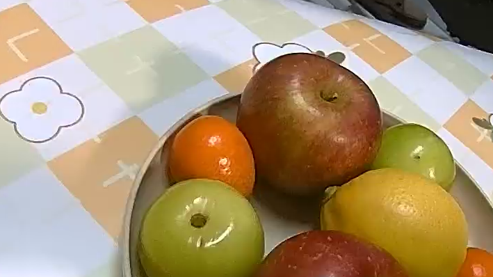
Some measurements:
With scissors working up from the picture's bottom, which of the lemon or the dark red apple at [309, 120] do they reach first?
the lemon
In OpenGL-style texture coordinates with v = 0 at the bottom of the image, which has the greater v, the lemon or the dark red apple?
the dark red apple
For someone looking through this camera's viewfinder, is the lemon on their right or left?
right
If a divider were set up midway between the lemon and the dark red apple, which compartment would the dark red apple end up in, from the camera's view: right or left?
left
